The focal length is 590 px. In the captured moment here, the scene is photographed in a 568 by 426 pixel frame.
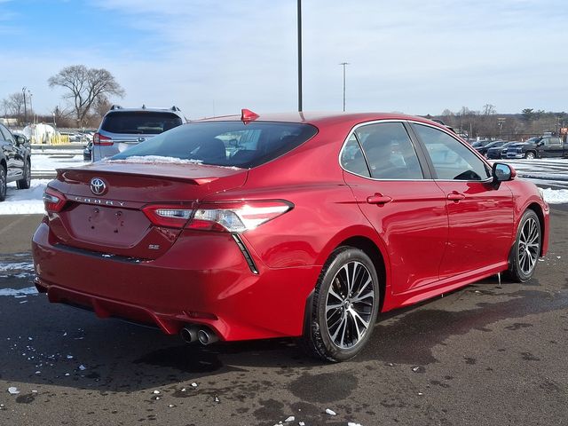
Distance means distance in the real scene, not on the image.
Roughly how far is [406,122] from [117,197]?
92.1 inches

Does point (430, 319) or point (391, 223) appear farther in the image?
point (430, 319)

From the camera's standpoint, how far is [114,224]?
3373 mm

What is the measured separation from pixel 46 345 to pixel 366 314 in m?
2.15

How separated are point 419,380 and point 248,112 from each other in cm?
230

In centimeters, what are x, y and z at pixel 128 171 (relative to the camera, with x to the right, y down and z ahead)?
(-90, -24, 343)

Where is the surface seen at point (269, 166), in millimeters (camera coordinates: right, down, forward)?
(-86, -273, 3473)

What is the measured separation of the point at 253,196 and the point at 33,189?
11.9 metres

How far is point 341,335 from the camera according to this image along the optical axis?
3754 mm

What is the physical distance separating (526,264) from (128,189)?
412cm

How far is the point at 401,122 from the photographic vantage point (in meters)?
4.54

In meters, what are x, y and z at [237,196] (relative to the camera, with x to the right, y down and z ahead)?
(-0.25, -0.09, 3.18)

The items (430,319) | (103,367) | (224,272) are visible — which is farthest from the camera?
(430,319)

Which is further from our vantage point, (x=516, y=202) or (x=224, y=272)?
(x=516, y=202)

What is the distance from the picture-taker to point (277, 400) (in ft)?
10.5

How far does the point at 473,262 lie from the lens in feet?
16.0

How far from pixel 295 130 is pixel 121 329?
1.94 metres

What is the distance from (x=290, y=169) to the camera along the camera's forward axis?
353cm

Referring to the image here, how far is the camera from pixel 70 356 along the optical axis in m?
3.80

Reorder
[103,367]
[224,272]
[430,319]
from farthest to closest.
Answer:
[430,319] → [103,367] → [224,272]

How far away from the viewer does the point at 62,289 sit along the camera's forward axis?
3.60m

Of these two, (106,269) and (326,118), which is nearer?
(106,269)

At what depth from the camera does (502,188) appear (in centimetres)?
518
